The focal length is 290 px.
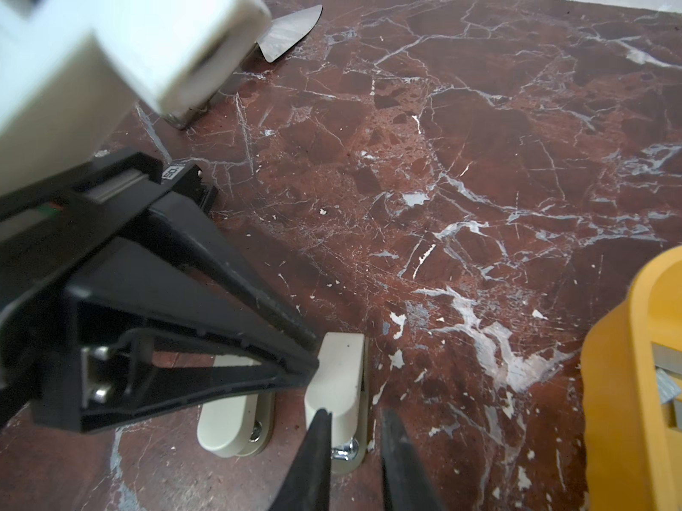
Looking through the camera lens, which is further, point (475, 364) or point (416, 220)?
point (416, 220)

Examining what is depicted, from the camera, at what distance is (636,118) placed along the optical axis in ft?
0.818

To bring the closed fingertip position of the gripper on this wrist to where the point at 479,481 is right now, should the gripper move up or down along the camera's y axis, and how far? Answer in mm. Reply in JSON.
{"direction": "down", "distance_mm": 58}

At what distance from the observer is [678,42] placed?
0.291m

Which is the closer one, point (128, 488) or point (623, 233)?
point (128, 488)

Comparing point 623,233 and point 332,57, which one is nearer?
point 623,233

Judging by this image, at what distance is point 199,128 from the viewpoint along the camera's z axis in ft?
1.086

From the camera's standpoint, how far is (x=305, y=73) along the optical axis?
358 millimetres

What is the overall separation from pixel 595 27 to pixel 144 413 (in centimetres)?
52.2

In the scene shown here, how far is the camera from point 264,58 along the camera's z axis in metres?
0.390

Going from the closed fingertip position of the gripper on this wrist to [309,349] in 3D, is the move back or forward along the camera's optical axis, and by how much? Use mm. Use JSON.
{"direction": "forward", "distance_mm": 32}

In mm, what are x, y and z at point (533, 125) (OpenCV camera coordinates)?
(181, -114, 262)

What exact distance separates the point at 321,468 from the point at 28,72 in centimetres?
9.5

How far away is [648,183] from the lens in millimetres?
215

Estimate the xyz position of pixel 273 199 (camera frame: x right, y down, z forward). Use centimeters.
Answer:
(-6.0, -4.7, 26.3)

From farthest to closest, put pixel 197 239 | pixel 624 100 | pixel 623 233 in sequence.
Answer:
pixel 624 100, pixel 623 233, pixel 197 239

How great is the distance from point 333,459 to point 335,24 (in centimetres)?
48.3

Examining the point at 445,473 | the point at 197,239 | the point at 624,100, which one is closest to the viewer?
the point at 197,239

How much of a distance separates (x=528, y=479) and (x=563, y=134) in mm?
258

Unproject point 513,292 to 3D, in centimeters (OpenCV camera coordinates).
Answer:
(11.7, 2.4, 19.0)

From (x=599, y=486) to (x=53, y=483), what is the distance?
11.38 inches

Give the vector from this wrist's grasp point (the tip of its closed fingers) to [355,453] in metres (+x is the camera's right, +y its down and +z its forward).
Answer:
(0.005, 0.047, 0.058)

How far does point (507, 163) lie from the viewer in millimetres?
245

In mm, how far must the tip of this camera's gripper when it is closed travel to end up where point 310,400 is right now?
30

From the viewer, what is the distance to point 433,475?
5.87 inches

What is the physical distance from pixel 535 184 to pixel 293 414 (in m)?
0.243

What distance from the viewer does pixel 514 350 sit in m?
0.172
